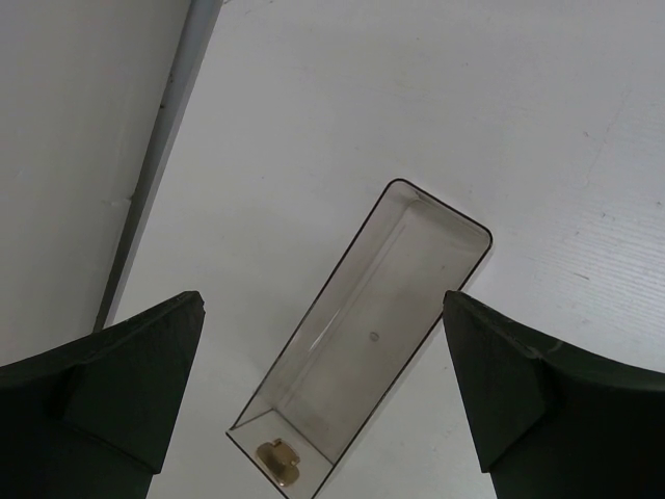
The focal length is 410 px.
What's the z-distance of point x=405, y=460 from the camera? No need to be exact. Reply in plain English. From the look of it, point x=405, y=460 is 12 inches from the camera.
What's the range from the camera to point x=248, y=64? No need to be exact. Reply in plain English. The picture puts point x=248, y=64 at a depth of 16 inches.
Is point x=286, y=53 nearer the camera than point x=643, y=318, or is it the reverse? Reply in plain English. Of the two, point x=286, y=53 and point x=643, y=318, the one nearest the camera is point x=643, y=318.
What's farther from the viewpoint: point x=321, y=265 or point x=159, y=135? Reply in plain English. Between point x=321, y=265 and point x=159, y=135, the more distant from the lens is point x=159, y=135.
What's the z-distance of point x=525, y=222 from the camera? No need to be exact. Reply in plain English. The distance from the camera to point x=525, y=222 is 11 inches.
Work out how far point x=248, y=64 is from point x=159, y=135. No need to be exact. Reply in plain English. Point x=159, y=135 lies at a distance from point x=248, y=64 of about 7 inches.
